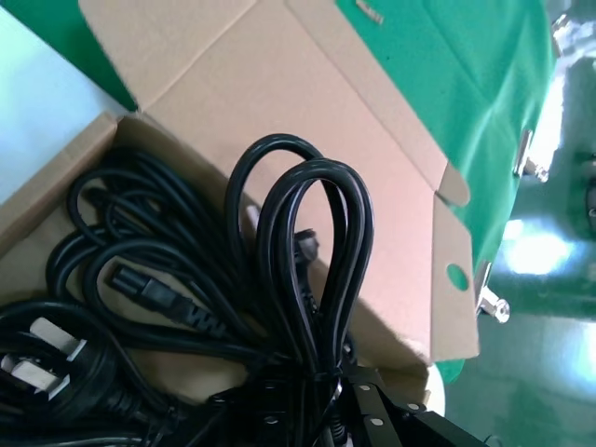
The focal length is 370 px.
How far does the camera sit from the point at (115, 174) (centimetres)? roughly 16.9 cm
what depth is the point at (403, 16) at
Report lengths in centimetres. roughly 35.5 cm
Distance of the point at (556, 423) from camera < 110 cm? no
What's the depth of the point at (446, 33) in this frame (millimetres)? roughly 396 mm
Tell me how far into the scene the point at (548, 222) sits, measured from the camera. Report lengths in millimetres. roughly 2285 mm
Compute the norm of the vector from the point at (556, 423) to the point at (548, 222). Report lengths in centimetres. roughly 121.5 cm
